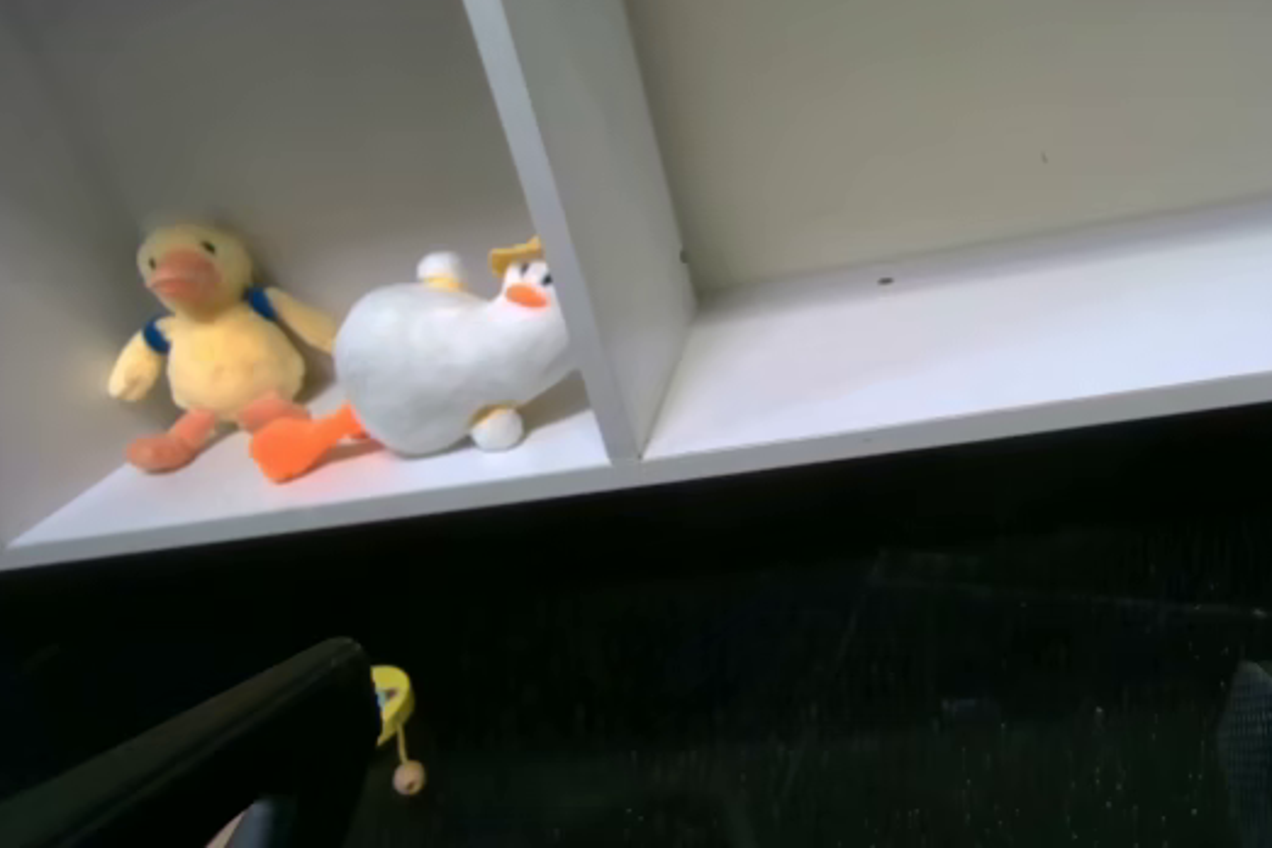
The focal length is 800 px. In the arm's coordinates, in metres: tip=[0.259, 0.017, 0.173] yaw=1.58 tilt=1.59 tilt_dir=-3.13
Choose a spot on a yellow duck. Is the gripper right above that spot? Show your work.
Yellow duck: at (213, 337)
Going straight down, the gripper lands: below the image
Error right in the image ≈ -0.311 m
Error up in the image ≈ 0.322 m
Image right, in the arm's axes = (cos(yaw), sin(yaw)) = (cos(1.58), sin(1.58)) = (-0.009, 1.000)
Image up, in the arm's axes = (-sin(yaw), cos(yaw)) = (-1.000, -0.009)
Move = error right * image right + error up * image up = -0.311 * (-0.009, 1.000) + 0.322 * (-1.000, -0.009) = (-0.319, -0.314) m
Goal = tip + move = (0.259, 0.017) + (-0.319, -0.314) = (-0.060, -0.297) m
Length of the move = sqrt((-0.319)^2 + (-0.314)^2) = 0.448 m
Lined up (within 0.02 m)? 0.448 >= 0.02, so no
